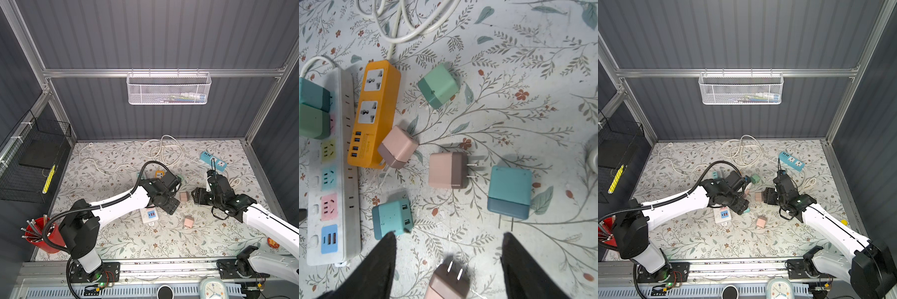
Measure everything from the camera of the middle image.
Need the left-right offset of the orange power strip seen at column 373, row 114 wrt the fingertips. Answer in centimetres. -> left 11.8 centimetres
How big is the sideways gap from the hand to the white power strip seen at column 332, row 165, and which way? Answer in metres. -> left 0.189 metres
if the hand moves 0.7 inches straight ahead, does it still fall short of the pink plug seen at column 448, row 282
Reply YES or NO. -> YES
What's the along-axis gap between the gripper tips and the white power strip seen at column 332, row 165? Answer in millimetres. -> approximately 163 millimetres
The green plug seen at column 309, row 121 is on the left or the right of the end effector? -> left
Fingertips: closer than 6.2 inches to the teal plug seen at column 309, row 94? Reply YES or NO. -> NO
